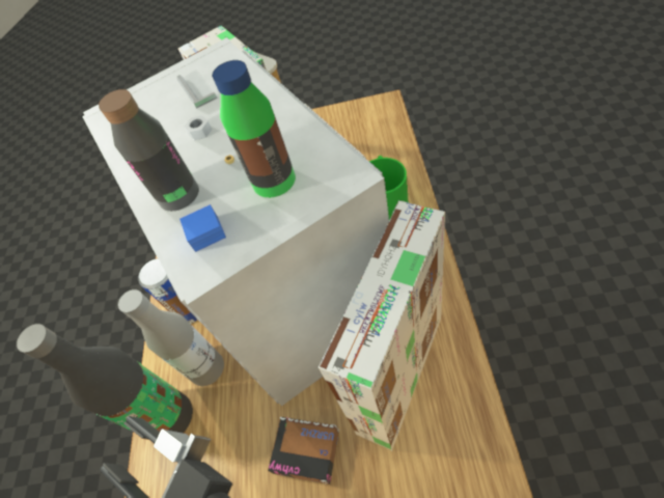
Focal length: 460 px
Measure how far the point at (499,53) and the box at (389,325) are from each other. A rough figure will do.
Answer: 80in.
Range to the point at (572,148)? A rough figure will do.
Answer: 67in.
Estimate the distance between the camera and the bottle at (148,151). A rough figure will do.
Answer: 17in.
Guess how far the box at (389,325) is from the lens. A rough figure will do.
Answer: 17in.
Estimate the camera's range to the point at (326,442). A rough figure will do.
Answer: 24in.
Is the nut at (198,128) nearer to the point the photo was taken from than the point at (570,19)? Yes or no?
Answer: Yes.
